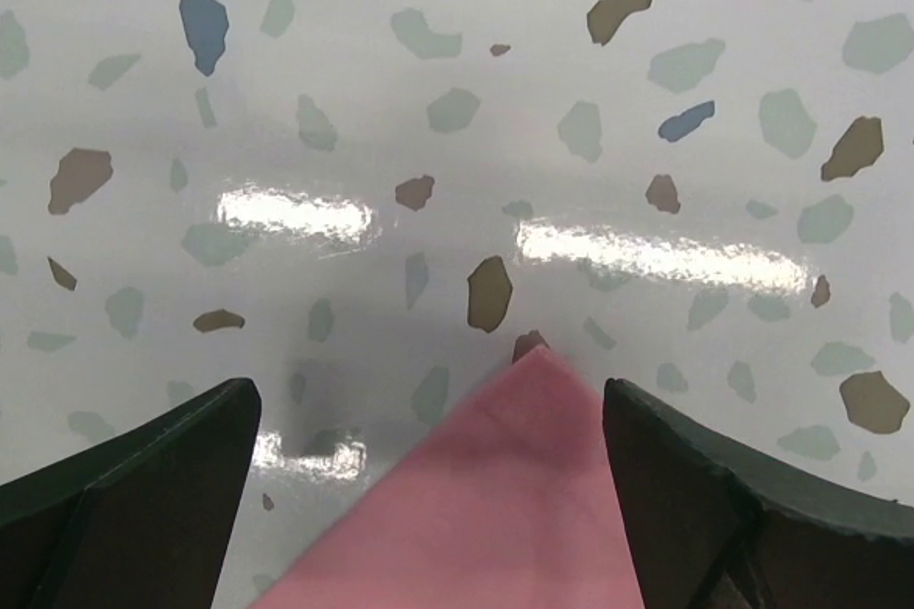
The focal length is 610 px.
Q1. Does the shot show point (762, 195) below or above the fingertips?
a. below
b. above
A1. b

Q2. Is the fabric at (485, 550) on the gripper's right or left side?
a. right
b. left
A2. a

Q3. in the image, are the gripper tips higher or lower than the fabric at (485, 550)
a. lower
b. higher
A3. b

